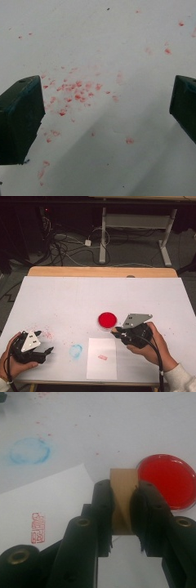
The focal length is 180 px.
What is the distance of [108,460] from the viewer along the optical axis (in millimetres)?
230

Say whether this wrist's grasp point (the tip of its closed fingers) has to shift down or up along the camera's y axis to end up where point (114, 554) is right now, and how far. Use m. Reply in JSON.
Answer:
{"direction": "down", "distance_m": 0.057}

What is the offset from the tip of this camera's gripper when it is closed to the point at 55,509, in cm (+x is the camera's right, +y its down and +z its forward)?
(-6.1, 1.4, 8.1)

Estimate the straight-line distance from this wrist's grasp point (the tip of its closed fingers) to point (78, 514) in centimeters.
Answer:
9.0

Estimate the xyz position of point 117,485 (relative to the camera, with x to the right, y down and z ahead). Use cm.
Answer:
(1.2, -0.3, 10.2)

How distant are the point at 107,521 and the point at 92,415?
23.2 centimetres

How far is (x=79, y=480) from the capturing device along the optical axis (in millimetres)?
212

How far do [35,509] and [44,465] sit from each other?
58 mm

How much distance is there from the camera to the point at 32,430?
0.812 feet

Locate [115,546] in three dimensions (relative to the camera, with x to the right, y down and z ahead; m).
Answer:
(0.018, 0.057, 0.178)

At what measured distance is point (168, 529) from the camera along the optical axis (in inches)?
2.74

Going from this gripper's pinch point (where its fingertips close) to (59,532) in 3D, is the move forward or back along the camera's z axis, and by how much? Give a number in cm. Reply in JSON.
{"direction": "forward", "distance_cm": 6.9}

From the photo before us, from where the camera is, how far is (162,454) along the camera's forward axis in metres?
0.221

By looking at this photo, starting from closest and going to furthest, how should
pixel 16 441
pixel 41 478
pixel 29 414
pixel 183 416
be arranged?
pixel 41 478 → pixel 16 441 → pixel 29 414 → pixel 183 416

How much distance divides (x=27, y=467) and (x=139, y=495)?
0.553ft

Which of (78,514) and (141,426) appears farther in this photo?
(141,426)

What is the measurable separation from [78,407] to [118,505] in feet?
0.755

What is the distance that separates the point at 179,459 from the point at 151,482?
53 millimetres

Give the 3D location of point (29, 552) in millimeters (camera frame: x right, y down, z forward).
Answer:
(-23, 21, 62)

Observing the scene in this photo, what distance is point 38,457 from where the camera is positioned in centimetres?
22.6

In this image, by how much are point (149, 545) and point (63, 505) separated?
13.2 centimetres

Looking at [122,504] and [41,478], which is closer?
[122,504]

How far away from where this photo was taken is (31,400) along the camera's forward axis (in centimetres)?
27.8

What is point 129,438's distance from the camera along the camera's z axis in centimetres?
25.2

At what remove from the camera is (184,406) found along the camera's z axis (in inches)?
11.80

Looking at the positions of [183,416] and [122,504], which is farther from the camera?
[183,416]

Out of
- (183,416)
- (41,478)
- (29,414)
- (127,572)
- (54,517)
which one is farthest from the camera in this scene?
(183,416)
